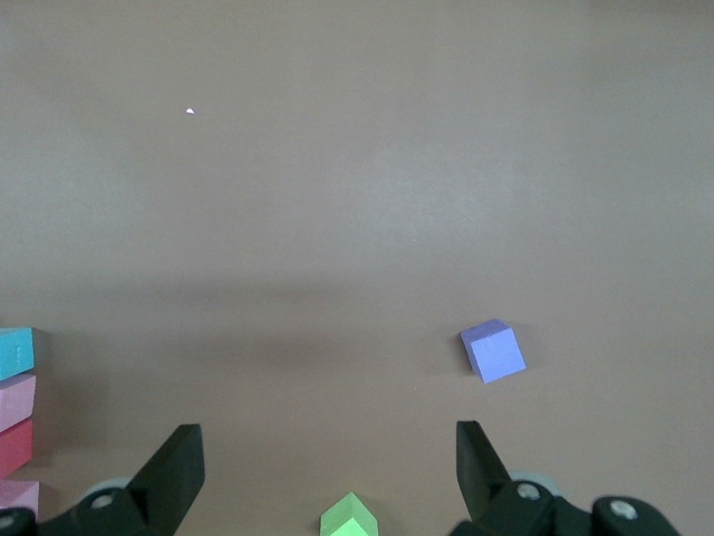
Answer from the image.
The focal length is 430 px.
how far left-right is the purple block at pixel [492, 346] relative to the hand
Report lengths in inches.
Right: 7.4 inches
If the end effector travels 8 inches straight along where it's pointed, does it stop short of the purple block at pixel [492, 346]?
Yes
